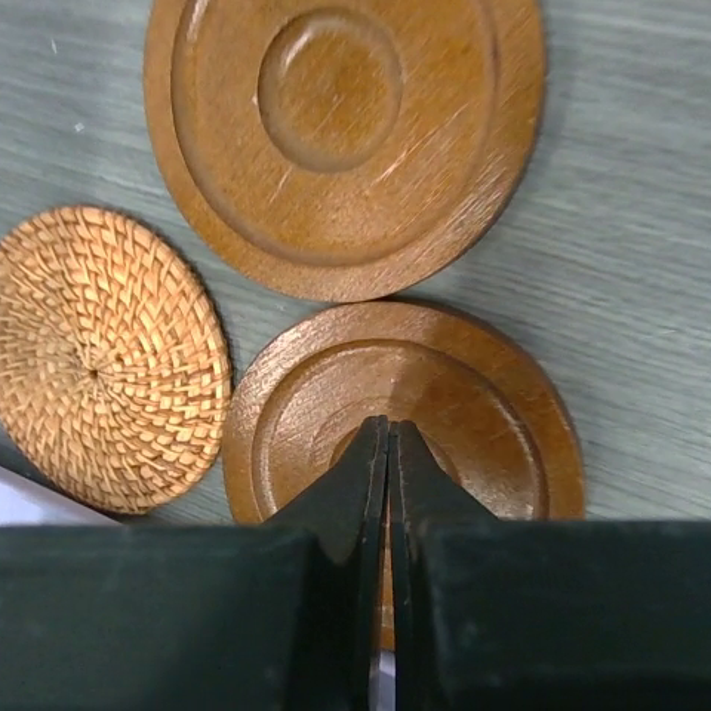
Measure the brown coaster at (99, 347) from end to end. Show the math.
True size: about 10.6 cm
Endpoints: (19, 225), (187, 489)
Size in the image = sqrt((187 - 19)^2 + (489 - 225)^2) = 313 px
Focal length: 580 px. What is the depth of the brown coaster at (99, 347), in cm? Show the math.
Depth = focal length * true size / size in the image = 580 * 10.6 / 313 = 19.6 cm
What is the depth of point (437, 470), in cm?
10.5
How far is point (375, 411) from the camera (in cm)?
16.8
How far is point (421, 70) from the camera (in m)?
0.142
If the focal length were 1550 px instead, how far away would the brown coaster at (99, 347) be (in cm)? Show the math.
Depth = focal length * true size / size in the image = 1550 * 10.6 / 313 = 52.5 cm
